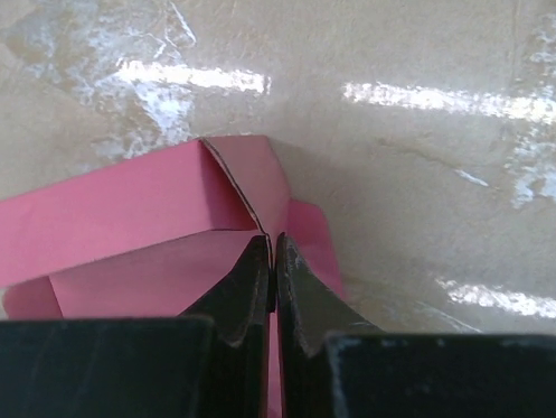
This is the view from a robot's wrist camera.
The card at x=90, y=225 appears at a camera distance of 0.117 m.
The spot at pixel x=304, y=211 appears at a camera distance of 0.183 m.
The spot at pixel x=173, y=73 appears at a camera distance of 0.190 m.
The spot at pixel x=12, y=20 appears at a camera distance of 0.205 m.
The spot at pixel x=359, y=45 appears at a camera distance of 0.171 m.
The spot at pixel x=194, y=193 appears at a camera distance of 0.112 m.
